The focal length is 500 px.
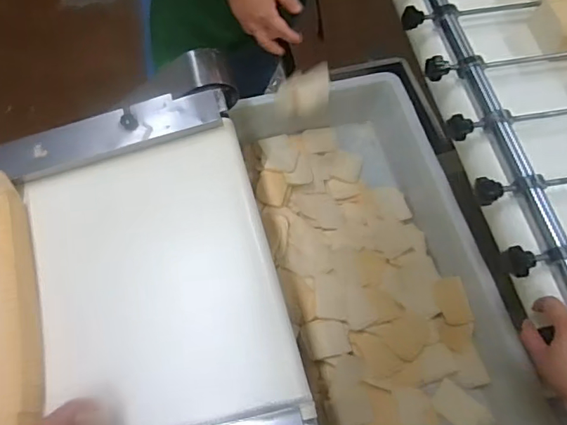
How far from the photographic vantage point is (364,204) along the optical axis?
104.9cm

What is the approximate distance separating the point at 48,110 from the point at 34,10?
0.609 meters

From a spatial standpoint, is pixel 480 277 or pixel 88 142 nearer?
pixel 88 142

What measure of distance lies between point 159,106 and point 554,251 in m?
0.554

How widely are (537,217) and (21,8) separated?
225.8 cm

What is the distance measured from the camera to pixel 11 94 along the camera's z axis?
6.220 ft

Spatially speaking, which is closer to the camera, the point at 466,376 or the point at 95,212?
the point at 95,212

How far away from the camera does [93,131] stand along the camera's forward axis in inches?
29.45

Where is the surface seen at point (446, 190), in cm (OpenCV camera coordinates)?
(27.2, -4.3, 91.6)

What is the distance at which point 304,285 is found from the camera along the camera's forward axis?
2.913 feet

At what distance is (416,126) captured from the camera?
965mm

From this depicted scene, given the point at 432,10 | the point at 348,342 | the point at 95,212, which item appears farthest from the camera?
the point at 348,342

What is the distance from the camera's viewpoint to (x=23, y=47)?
1983mm

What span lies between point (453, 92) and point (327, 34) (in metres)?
0.578

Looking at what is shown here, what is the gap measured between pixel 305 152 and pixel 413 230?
0.254m

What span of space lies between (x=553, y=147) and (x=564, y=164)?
0.029 metres

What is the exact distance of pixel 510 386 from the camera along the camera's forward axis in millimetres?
849

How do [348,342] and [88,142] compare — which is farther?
[348,342]

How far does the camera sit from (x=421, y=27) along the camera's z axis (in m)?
0.832

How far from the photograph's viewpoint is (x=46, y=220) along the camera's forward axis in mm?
711

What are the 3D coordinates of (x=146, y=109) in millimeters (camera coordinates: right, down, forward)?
(-216, -163, 751)

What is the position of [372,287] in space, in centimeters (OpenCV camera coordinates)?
(15.1, 13.0, 94.6)

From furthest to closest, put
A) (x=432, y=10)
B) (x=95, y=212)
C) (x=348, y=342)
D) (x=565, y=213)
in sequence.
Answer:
(x=565, y=213)
(x=348, y=342)
(x=432, y=10)
(x=95, y=212)
